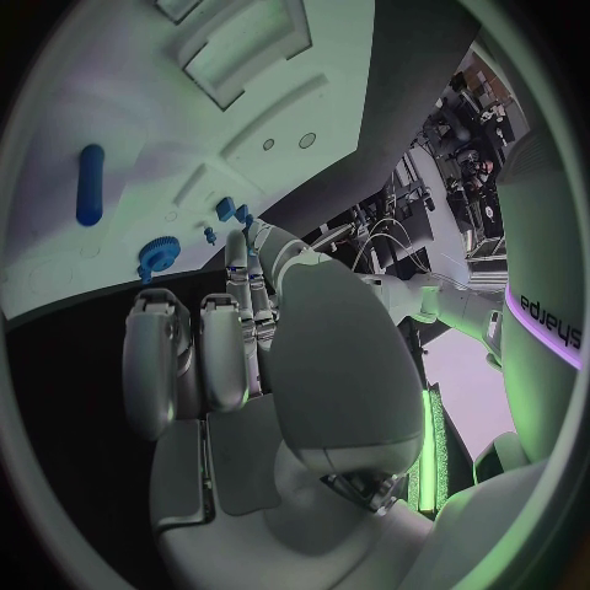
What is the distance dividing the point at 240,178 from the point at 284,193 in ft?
0.37

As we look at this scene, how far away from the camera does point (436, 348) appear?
2054 mm

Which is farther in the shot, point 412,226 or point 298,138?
point 412,226

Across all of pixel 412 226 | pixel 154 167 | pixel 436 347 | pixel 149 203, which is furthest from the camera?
pixel 436 347

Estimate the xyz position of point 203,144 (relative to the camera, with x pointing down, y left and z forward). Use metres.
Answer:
(-0.101, 0.073, 0.106)

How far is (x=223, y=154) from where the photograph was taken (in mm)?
128

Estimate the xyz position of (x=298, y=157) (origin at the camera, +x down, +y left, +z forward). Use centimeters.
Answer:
(-13.9, -1.1, 18.4)

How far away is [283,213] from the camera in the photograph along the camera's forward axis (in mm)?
352

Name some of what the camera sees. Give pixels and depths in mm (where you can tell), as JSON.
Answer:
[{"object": "cylinder", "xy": [89, 184]}, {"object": "gear", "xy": [157, 255], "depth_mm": 181}]

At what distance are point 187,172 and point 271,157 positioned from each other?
90 millimetres

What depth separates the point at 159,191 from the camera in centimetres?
11.5

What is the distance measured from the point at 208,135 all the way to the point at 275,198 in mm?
171

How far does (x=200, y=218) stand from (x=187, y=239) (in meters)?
0.05

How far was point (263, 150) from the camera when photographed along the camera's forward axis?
145mm

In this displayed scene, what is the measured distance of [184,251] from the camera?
24.8 centimetres

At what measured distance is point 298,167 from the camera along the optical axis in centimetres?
20.6

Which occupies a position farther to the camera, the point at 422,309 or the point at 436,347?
the point at 436,347

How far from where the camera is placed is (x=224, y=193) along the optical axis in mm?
175
